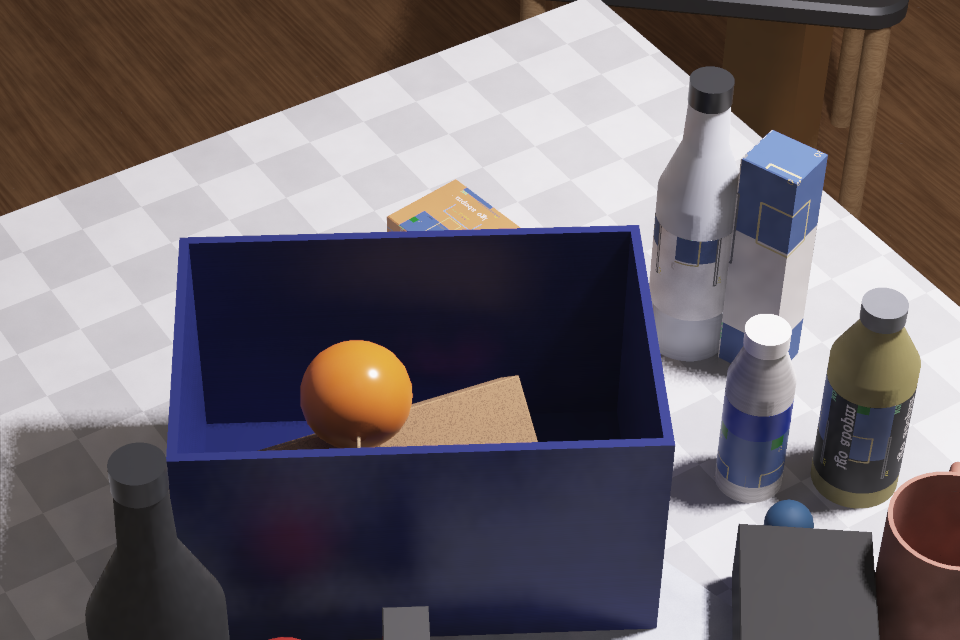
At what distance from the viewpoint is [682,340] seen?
1.640m

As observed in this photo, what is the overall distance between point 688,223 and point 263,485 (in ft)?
1.246

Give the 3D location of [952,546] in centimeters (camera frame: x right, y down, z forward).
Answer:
(30.7, 14.7, 148.7)

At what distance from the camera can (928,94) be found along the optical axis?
3.111m

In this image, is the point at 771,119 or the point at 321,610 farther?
the point at 771,119

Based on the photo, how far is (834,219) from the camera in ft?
5.809

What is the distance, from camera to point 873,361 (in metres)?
1.469

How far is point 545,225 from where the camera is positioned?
1761 millimetres

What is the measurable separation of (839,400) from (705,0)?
1066mm

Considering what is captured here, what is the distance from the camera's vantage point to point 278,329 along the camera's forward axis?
5.040ft

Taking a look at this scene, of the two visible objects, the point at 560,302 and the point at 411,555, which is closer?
the point at 411,555

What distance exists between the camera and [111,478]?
1.154 meters

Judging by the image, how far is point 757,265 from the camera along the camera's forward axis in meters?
1.577

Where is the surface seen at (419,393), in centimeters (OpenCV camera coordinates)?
(-4.2, 5.1, 158.5)

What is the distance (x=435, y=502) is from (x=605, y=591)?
5.47 inches

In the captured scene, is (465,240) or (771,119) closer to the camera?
(465,240)

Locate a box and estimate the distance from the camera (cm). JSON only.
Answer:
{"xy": [772, 238], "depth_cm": 155.3}

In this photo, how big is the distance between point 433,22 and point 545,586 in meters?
1.881
